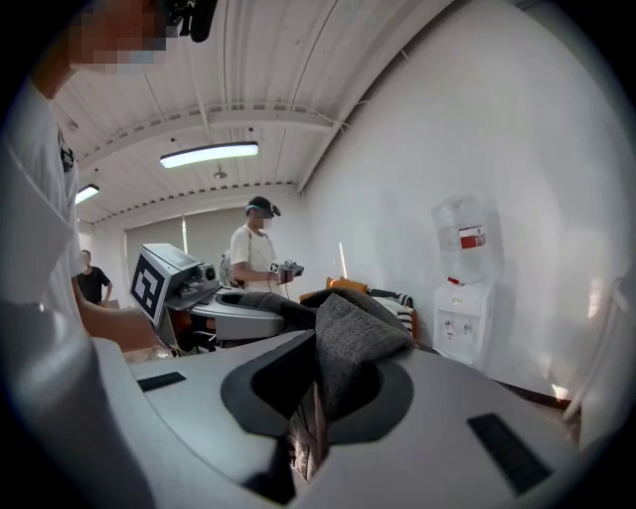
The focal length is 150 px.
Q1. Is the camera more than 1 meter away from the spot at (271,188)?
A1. yes

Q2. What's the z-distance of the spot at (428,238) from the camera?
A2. approx. 0.97 meters

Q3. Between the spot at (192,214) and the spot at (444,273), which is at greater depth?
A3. the spot at (192,214)

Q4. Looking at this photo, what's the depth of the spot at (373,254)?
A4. approx. 1.58 meters

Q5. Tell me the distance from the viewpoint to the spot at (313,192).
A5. approx. 2.79 meters

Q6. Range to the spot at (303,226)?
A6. approx. 3.20 meters

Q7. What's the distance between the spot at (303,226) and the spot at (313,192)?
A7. approx. 0.76 meters

